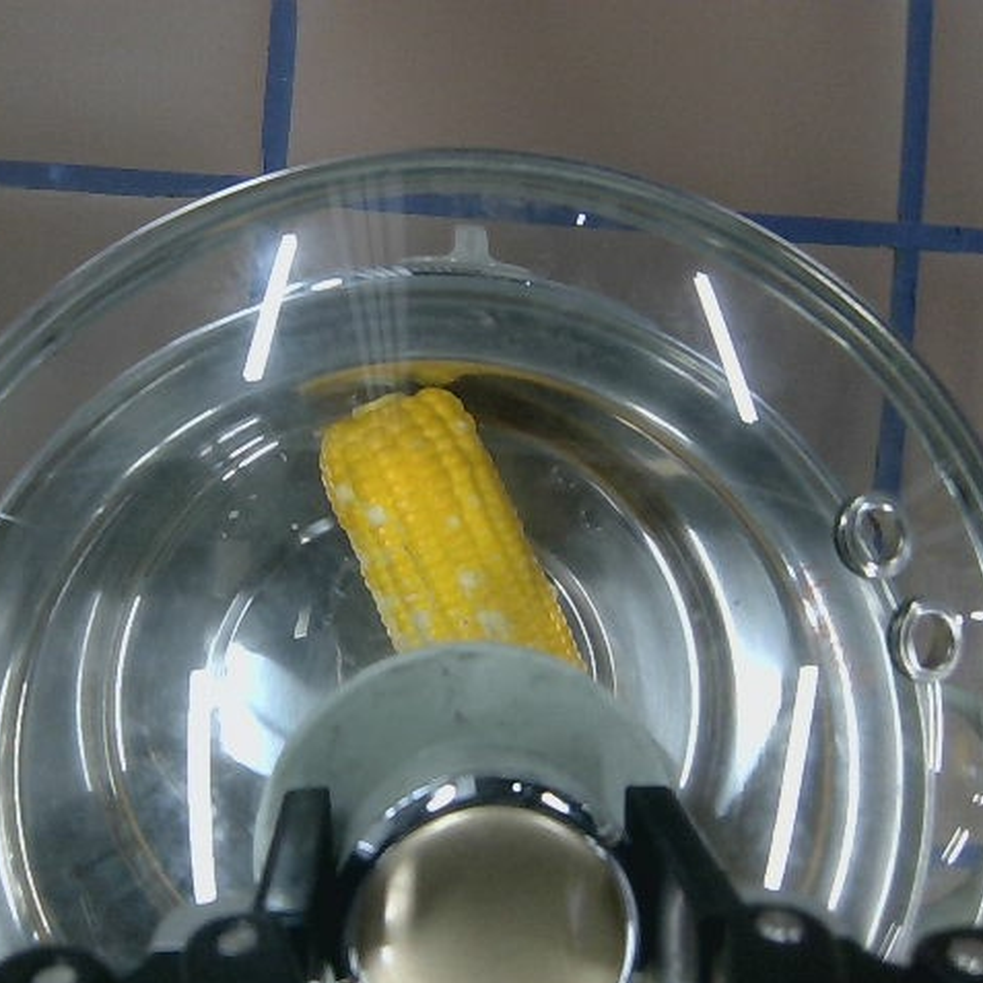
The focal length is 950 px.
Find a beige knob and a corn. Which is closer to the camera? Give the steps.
Beige knob: pixel (491, 897), depth ≈ 13.1 cm
Corn: pixel (423, 505), depth ≈ 25.6 cm
Depths: 13.1 < 25.6
Answer: beige knob
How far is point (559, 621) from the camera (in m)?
0.273
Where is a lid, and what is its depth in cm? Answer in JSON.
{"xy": [52, 742], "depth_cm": 22.4}
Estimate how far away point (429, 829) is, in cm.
13.3
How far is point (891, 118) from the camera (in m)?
0.359
